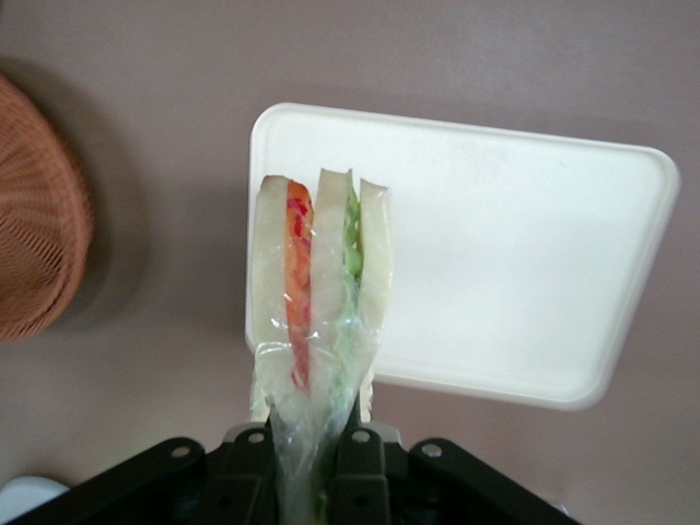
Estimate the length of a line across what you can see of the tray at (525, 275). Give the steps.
Actual span ≈ 27.1 cm
Opposite edges: (436, 389), (469, 125)
Span in the image = √((469 − 436)² + (389 − 125)²) = 266 px
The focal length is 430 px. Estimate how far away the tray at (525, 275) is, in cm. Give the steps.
Distance from the camera = focal length × actual span ÷ span in the image = 430 × 27.1 ÷ 266 = 43.8 cm
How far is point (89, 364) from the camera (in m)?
0.50
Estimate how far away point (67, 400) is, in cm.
52.5
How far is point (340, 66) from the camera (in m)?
0.37
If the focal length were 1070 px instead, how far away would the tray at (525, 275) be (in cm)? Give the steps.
Distance from the camera = focal length × actual span ÷ span in the image = 1070 × 27.1 ÷ 266 = 109.0 cm
